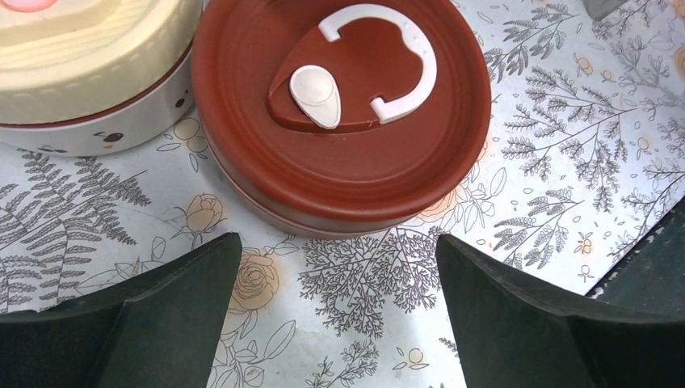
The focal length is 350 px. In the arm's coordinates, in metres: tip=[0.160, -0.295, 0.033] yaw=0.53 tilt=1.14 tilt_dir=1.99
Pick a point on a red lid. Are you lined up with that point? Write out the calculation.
Red lid: at (348, 178)
Where the gripper would land, going straight down: (339, 241)
Error right in the picture ≈ -0.005 m (as if seen from straight overhead; perspective puts the point's pixel right of the landing spot)
Error up in the picture ≈ 0.017 m
Picture right, in the arm's axes = (cos(yaw), sin(yaw)) = (cos(0.53), sin(0.53)) = (0.863, 0.506)
Picture up, in the arm's axes = (-sin(yaw), cos(yaw)) = (-0.506, 0.863)
Move = error right × picture right + error up × picture up = -0.005 × (0.863, 0.506) + 0.017 × (-0.506, 0.863) = (-0.013, 0.012) m
Goal = tip + move = (0.160, -0.295) + (-0.013, 0.012) = (0.147, -0.283) m
Length of the move = √((-0.013)² + 0.012²) = 0.018 m
Lined up (within 0.02 m)? 0.018 < 0.02, so yes
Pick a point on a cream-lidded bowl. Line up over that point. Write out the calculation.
Cream-lidded bowl: at (96, 92)
Where the gripper would land, going straight down: (339, 241)
Error right in the picture ≈ -0.089 m
Error up in the picture ≈ 0.043 m
Picture right, in the arm's axes = (cos(yaw), sin(yaw)) = (cos(0.53), sin(0.53)) = (0.863, 0.506)
Picture up, in the arm's axes = (-sin(yaw), cos(yaw)) = (-0.506, 0.863)
Move = error right × picture right + error up × picture up = -0.089 × (0.863, 0.506) + 0.043 × (-0.506, 0.863) = (-0.099, -0.008) m
Goal = tip + move = (0.160, -0.295) + (-0.099, -0.008) = (0.061, -0.303) m
Length of the move = √((-0.099)² + (-0.008)²) = 0.099 m
Already lined up (within 0.02 m)? 0.099 ≥ 0.02, so no
